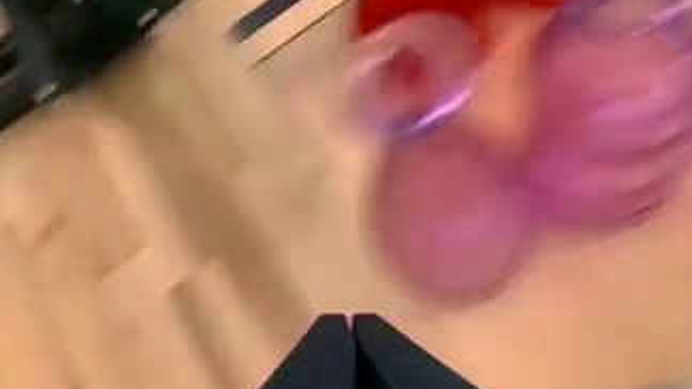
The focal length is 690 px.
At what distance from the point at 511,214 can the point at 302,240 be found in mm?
206

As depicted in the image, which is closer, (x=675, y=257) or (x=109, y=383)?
(x=675, y=257)

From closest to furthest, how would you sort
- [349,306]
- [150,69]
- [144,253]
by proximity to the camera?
[349,306] → [144,253] → [150,69]

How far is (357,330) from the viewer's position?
0.10 metres

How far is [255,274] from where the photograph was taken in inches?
19.19

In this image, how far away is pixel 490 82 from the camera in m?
0.34

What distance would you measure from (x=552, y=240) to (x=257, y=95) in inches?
11.82

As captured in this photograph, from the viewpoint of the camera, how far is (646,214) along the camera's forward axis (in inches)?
11.73

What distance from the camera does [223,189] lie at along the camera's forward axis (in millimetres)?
517

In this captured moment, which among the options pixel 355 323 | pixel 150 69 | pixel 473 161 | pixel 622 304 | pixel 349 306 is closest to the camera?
pixel 355 323

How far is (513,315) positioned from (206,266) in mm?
266

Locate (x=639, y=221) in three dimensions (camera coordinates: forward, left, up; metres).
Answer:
(0.297, -0.121, -0.012)

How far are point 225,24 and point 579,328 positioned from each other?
394 mm

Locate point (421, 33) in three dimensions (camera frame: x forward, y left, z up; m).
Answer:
(0.348, -0.036, 0.079)

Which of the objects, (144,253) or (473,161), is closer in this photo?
(473,161)

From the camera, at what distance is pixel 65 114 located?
0.58 metres

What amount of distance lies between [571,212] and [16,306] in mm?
429

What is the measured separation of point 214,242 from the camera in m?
0.50

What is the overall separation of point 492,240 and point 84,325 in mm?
336

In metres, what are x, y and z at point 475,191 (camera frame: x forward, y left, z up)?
(0.319, -0.057, 0.001)

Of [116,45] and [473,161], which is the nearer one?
[473,161]

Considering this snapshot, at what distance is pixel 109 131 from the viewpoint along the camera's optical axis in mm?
562

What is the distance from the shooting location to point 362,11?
0.35 m
